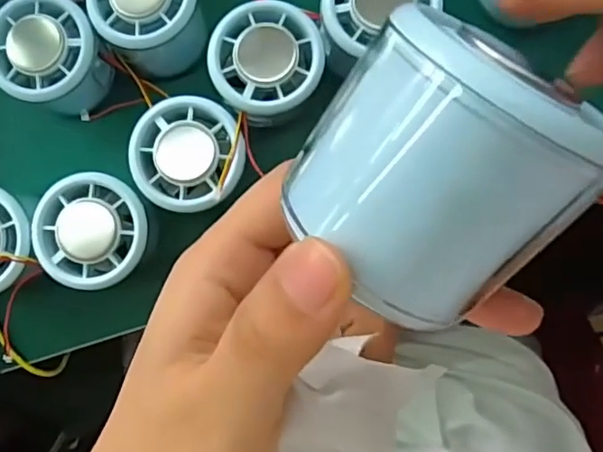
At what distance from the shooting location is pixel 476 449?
1.348ft

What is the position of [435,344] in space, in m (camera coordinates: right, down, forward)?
(0.098, 0.087, 0.481)

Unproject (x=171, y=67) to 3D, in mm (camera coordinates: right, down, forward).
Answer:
(-77, -93, 320)

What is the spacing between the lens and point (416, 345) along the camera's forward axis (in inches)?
19.10

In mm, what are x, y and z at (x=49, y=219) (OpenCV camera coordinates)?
(-127, -4, 273)

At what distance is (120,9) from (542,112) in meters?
0.23

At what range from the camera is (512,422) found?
0.43 meters

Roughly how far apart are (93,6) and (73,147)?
0.09m

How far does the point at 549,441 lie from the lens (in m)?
0.44

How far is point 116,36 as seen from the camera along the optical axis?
0.27 metres

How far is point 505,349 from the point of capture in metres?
0.49

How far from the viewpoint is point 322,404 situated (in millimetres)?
177

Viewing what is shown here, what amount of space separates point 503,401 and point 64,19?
373 mm

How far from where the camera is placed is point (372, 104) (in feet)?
0.45

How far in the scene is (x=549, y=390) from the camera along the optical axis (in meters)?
0.51

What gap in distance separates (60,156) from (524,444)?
349mm

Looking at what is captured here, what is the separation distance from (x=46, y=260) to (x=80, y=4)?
0.13 m
